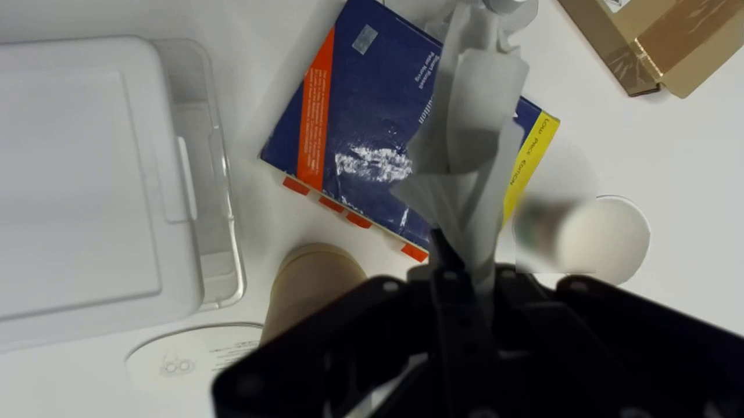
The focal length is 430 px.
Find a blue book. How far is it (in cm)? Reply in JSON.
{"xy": [355, 115], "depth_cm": 39.8}
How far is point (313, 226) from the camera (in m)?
0.439
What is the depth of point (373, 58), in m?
0.398
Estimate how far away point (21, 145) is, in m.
0.283
